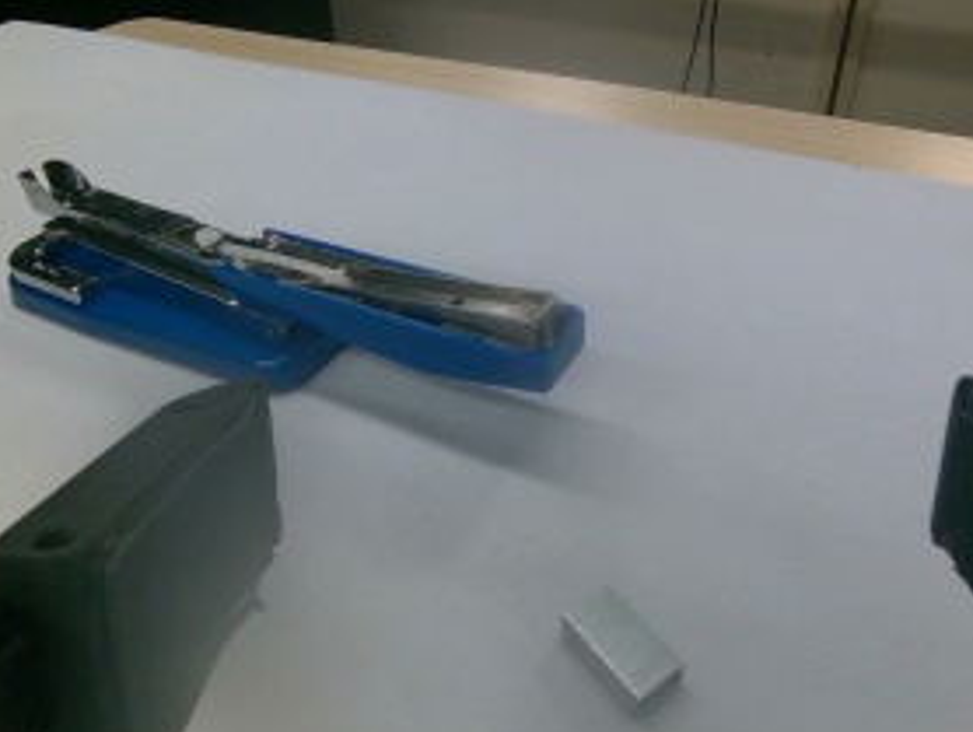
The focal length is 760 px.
(1) Identify whichever of the blue stapler at pixel [243, 306] and the small grey block at pixel [624, 649] lies farther from the camera. Answer in JSON.
Solution: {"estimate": "blue stapler"}
(2) The small grey block at pixel [624, 649] less wide than 0.03 m? Answer in JSON.
Solution: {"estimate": true}
